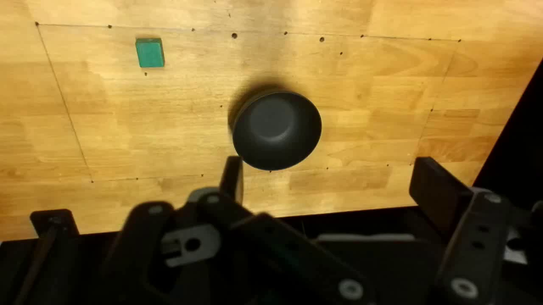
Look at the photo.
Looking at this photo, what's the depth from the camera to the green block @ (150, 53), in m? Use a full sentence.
In camera coordinates, the green block @ (150, 53) has a depth of 0.432 m.
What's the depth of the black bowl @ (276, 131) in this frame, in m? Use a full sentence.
The depth of the black bowl @ (276, 131) is 0.536 m.
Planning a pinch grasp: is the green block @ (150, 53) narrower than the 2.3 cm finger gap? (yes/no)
No
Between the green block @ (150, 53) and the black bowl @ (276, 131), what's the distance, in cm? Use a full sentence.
Measured point to point, the green block @ (150, 53) and the black bowl @ (276, 131) are 22.8 cm apart.
